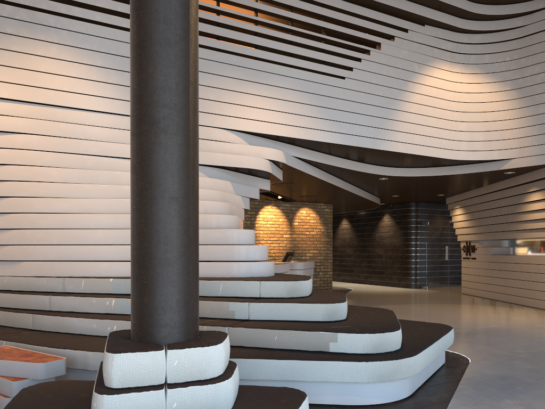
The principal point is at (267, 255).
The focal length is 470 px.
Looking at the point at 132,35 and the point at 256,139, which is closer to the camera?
the point at 132,35

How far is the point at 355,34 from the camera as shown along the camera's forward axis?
300 inches

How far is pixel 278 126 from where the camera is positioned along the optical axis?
690cm

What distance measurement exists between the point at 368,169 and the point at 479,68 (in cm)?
271

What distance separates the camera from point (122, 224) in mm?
5354

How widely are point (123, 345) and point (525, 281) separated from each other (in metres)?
9.88

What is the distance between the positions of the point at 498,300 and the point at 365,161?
16.6 ft

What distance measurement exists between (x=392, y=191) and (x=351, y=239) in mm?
5017

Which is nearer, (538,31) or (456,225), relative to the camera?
(538,31)

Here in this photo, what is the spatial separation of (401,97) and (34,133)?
5.81 meters

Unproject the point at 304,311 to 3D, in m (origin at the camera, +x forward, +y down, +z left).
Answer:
(4.21, 0.50, -0.34)

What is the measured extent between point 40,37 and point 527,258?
381 inches

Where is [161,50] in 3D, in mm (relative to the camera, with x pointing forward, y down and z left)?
(2453, -1068, 552)

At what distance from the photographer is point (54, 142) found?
544 centimetres

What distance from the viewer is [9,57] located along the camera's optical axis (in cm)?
522

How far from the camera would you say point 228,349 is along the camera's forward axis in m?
2.63

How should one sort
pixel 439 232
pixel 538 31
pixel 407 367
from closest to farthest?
pixel 407 367 → pixel 538 31 → pixel 439 232

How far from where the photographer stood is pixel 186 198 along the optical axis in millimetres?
2525

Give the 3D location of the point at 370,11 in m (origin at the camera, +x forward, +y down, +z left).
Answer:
(7.76, -4.03, -1.70)

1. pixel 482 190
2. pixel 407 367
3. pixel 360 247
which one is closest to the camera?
pixel 407 367

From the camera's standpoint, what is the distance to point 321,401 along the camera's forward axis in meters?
3.62

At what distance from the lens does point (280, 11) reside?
22.8 feet

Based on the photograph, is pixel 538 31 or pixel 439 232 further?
pixel 439 232
